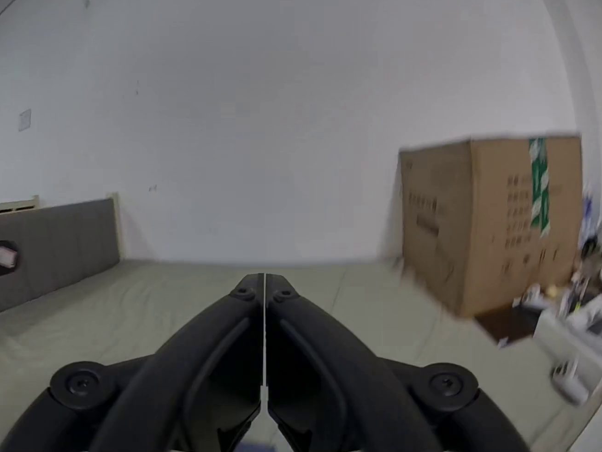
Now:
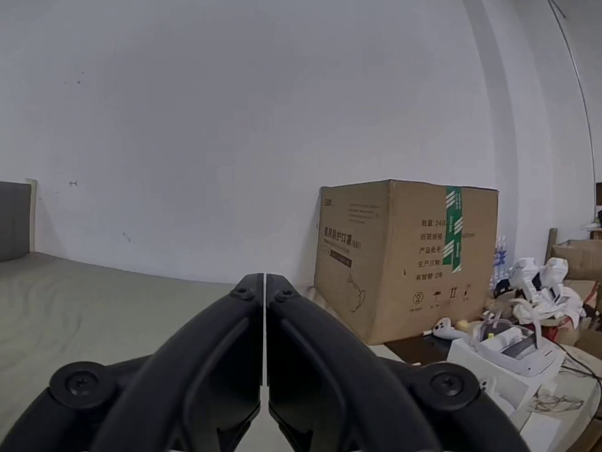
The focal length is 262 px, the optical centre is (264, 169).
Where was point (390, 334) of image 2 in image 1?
[480, 306]
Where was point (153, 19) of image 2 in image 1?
[192, 15]
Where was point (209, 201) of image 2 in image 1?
[287, 182]
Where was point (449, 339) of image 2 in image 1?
[537, 311]
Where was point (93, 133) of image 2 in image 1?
[162, 138]
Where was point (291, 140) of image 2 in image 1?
[360, 106]
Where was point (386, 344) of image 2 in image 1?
[477, 317]
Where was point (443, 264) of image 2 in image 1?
[531, 225]
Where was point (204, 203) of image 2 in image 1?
[283, 185]
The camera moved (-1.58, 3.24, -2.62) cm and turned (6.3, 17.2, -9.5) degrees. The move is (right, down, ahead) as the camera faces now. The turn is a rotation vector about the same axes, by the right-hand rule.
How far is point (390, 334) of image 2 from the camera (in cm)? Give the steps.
Match in image 1: (480, 306)
Lens distortion: too large to triangulate
Depth ≈ 62.9 cm
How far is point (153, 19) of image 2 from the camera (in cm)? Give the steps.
Match in image 1: (192, 15)
Lens distortion: too large to triangulate
Depth ≈ 125.5 cm
